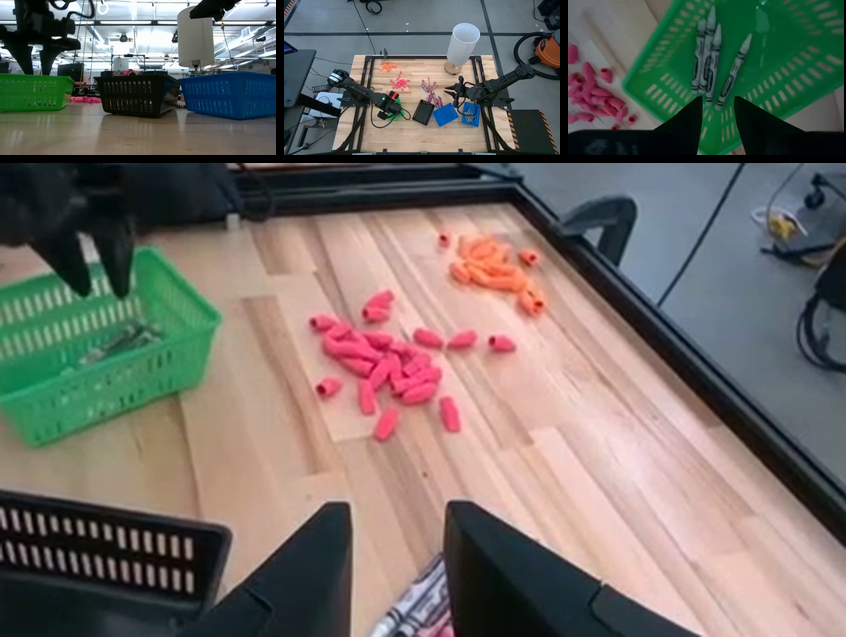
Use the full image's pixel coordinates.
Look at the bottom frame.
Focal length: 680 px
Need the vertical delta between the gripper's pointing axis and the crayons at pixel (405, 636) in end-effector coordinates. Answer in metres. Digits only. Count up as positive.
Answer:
-0.176
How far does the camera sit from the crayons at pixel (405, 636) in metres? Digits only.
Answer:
0.350
